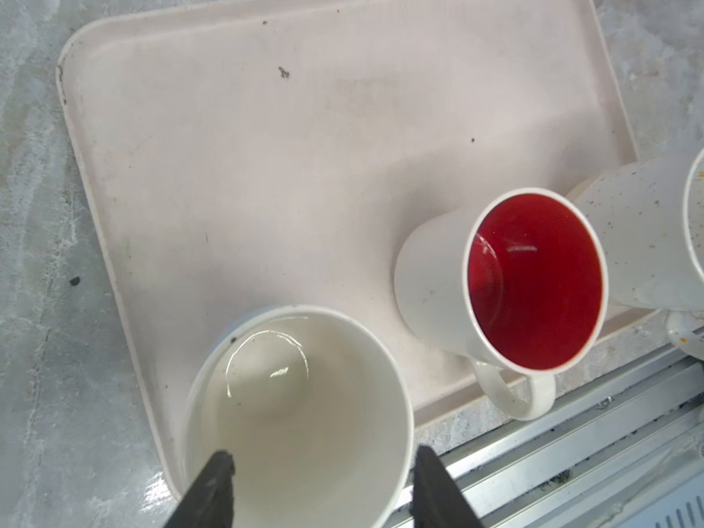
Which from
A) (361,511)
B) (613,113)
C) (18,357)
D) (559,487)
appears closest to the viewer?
(361,511)

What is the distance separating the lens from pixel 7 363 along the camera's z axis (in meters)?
0.193

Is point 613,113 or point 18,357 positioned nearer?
point 18,357

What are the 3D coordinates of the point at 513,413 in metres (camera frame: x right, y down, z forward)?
(0.090, 0.079, 0.236)

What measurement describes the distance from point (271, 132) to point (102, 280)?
0.128m

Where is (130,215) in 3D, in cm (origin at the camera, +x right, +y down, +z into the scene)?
(-12.7, -2.5, 21.2)

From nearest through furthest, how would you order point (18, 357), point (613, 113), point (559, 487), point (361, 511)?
point (361, 511), point (18, 357), point (559, 487), point (613, 113)

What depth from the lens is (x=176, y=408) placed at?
8.50 inches

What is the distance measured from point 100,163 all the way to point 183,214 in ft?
0.171

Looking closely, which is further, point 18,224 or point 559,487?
point 559,487

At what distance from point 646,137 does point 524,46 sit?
0.132 metres

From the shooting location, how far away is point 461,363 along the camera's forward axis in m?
0.276

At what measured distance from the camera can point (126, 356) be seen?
21.1cm

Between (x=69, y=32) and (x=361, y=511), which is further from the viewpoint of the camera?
(x=69, y=32)

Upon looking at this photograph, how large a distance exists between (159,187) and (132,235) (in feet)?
0.097

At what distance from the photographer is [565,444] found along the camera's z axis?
0.305 metres

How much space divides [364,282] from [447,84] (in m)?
0.148

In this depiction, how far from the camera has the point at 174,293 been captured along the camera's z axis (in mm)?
218

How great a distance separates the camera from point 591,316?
21.4cm

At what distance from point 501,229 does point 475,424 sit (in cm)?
12.6

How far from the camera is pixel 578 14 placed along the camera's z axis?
0.322m

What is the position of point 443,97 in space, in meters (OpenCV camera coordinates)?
(0.064, -0.111, 0.283)

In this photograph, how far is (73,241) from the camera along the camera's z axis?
204mm
